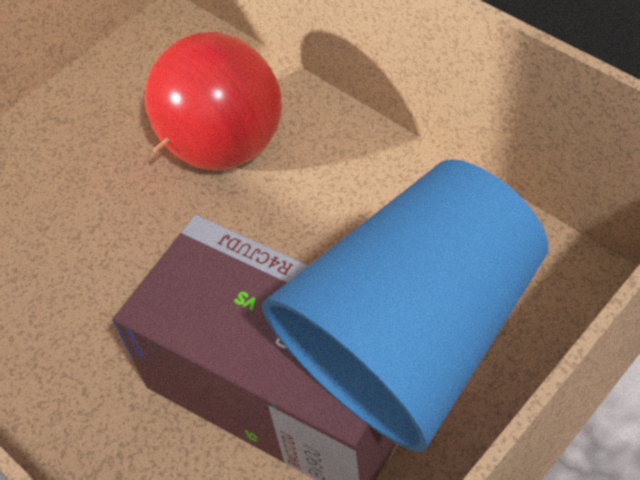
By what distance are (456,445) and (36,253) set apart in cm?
25.8

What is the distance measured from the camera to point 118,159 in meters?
0.568

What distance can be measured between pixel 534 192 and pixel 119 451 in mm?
259

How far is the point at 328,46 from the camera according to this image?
1.848 ft

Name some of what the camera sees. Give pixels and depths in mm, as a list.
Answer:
- box [238,357]: 404 mm

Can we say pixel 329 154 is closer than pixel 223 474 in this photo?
No

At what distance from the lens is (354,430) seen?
38.1 cm

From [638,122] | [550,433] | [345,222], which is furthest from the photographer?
[345,222]

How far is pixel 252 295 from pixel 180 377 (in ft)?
0.172

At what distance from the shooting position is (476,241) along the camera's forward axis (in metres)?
0.339

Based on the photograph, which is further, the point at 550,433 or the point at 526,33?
the point at 526,33

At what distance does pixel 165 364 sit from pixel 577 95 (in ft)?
0.754

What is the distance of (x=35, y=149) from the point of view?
1.897 ft

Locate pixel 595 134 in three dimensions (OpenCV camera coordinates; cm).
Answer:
(13.3, -5.1, 45.2)

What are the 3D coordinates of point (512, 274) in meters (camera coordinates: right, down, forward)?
(0.071, 0.013, 0.346)

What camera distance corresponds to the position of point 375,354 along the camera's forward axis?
0.314 meters

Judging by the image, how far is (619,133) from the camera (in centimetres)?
44.0

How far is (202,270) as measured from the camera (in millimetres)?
431
